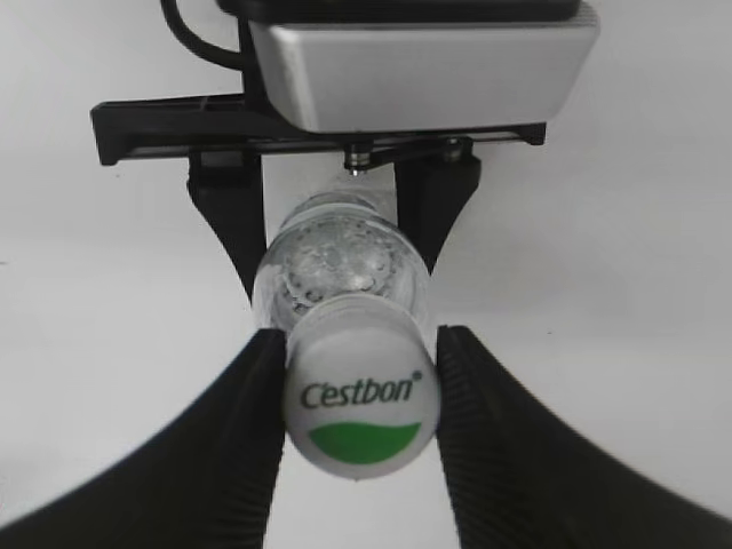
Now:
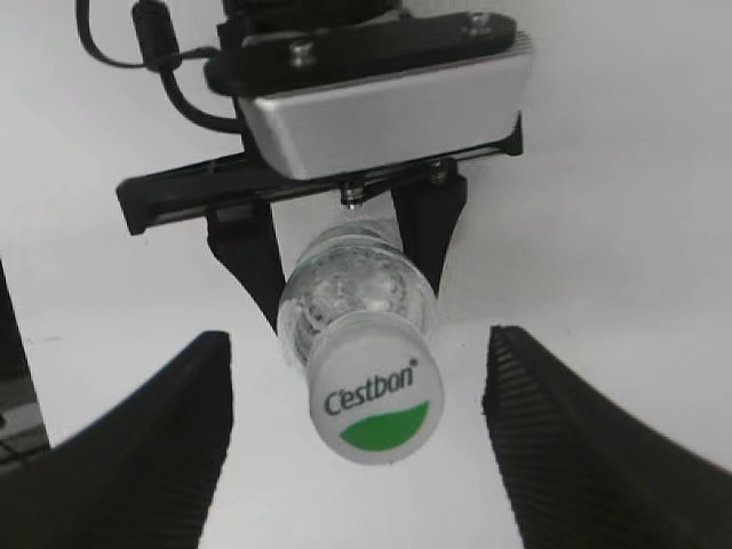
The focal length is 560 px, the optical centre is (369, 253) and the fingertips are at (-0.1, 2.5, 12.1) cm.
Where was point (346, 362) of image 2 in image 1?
[337, 353]
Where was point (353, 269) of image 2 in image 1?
[342, 240]
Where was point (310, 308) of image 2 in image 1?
[290, 275]
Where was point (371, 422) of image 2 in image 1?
[350, 429]
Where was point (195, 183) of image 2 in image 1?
[182, 118]
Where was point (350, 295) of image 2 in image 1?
[333, 267]
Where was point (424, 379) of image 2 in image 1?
[423, 397]
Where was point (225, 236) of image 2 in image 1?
[208, 182]
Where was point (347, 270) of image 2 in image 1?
[335, 240]
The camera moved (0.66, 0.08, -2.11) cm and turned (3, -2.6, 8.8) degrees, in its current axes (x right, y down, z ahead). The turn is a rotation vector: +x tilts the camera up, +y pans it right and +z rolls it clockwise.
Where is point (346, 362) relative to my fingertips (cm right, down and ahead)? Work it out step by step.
Match in image 1: (337, 353)
Lens distortion: small
With the camera's turn undone = (337, 353) rotated by (-3, 2.6, -8.8) degrees = (380, 385)
Parallax in x = 380 - 346 = 34 px
Pixels from centre = 380 - 369 = 11 px
Depth = (focal length * move right - pixels from centre * move ahead) / parallax = (560 * 0.66 - 11 * (-2.11)) / 34 = (369.6 - (-23.21)) / 34 = 392.81 / 34 = 11.6 cm
Right of the camera = (x - centre x) * depth / focal length = (346 - 369) * 11.6 / 560 = -0.5 cm
Down from the camera = (y - centre y) * depth / focal length = (362 - 253) * 11.6 / 560 = 2.3 cm
From the fingertips = (right, down, depth) - fingertips = (-0.5, 2.3, 11.6) - (-0.1, 2.5, 12.1) = (-0.4, -0.2, -0.5) cm
Between the fingers? yes
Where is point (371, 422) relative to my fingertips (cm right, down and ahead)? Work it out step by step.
Match in image 1: (350, 429)
Lens distortion: small
With the camera's turn undone = (350, 429) rotated by (-3, 2.6, -8.8) degrees = (405, 461)
Parallax in y = 461 - 422 = 39 px
Pixels from centre = 461 - 253 = 208 px
Depth = (focal length * move down - pixels from centre * move ahead) / parallax = (560 * 0.08 - 208 * (-2.11)) / 39 = (44.8 - (-438.88)) / 39 = 483.68 / 39 = 12.4 cm
Right of the camera = (x - centre x) * depth / focal length = (371 - 369) * 12.4 / 560 = 0.0 cm
Down from the camera = (y - centre y) * depth / focal length = (422 - 253) * 12.4 / 560 = 3.7 cm
From the fingertips = (right, down, depth) - fingertips = (0.0, 3.7, 12.4) - (-0.1, 2.5, 12.1) = (0.1, 1.2, 0.3) cm
Between the fingers? maybe
